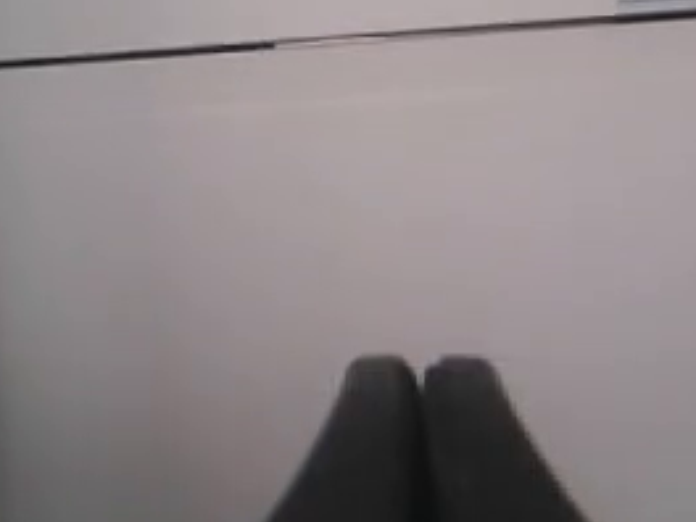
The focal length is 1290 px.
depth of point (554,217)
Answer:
Estimated at 111.3 cm.
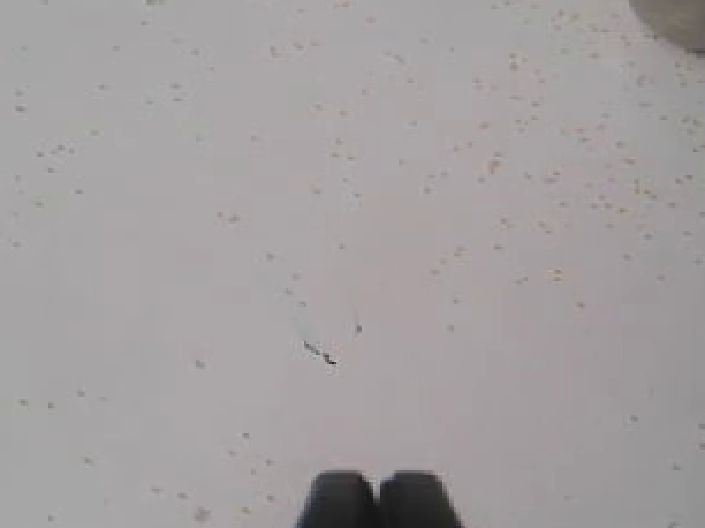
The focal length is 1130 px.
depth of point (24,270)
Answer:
Estimated at 41.9 cm.
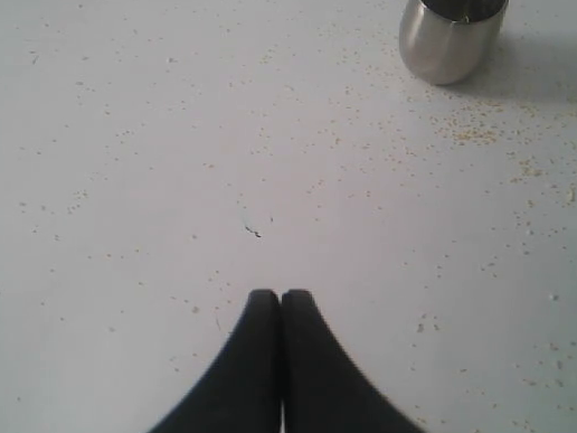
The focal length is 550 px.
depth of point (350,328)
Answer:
Estimated at 37.1 cm.
